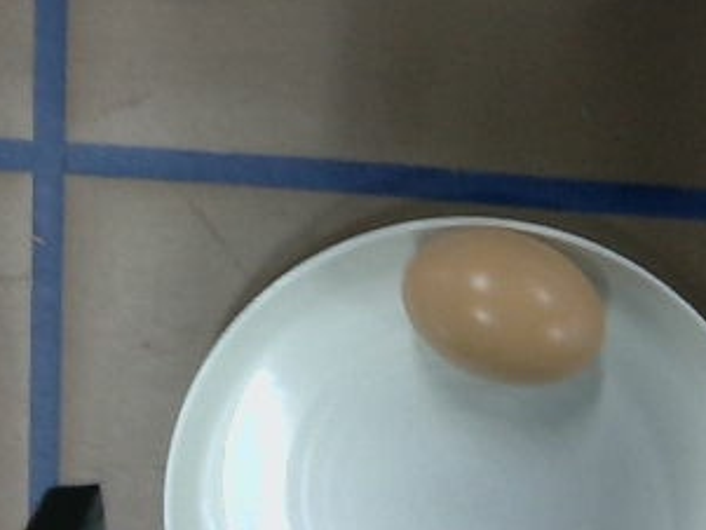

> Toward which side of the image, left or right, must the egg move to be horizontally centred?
left
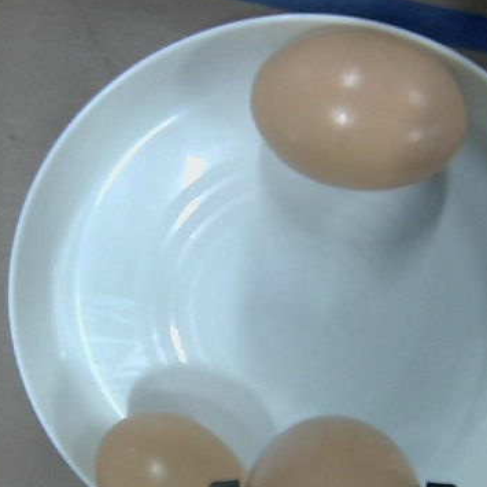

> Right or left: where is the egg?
right
